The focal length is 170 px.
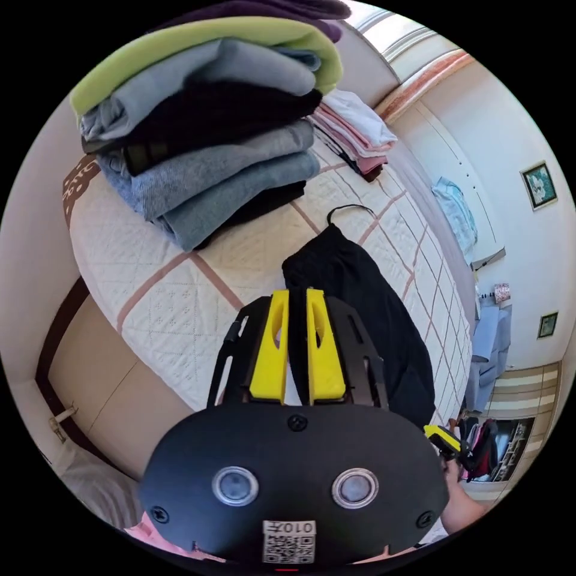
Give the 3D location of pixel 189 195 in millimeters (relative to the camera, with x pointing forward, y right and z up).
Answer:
(125, -94, 92)

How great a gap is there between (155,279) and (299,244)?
23.4cm

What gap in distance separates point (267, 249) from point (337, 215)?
198mm

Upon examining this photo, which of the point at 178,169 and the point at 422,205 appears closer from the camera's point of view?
the point at 178,169

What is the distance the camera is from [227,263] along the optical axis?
230mm

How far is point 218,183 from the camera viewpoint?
0.488 ft

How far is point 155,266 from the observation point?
7.36 inches

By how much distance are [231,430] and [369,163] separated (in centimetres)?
62.2

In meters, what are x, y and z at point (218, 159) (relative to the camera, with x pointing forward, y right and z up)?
(0.121, -0.068, 0.127)

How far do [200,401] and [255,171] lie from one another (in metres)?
0.30

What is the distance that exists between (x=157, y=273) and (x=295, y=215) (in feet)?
0.82

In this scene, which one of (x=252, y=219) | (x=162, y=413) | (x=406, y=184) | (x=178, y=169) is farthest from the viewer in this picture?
(x=406, y=184)

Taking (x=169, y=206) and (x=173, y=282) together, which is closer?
(x=169, y=206)

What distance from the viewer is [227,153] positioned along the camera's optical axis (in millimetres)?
124

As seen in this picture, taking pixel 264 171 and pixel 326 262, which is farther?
pixel 326 262

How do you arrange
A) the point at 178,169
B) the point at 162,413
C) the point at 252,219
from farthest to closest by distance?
the point at 252,219 → the point at 162,413 → the point at 178,169

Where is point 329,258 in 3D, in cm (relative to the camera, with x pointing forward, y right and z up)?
(27.4, 6.5, 5.9)

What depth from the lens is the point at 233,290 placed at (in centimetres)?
22.6

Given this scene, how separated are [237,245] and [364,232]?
30.4cm

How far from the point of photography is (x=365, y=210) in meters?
0.40

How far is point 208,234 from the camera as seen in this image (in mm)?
176

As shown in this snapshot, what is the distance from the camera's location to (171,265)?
19.7 centimetres

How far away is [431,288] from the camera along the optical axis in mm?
503
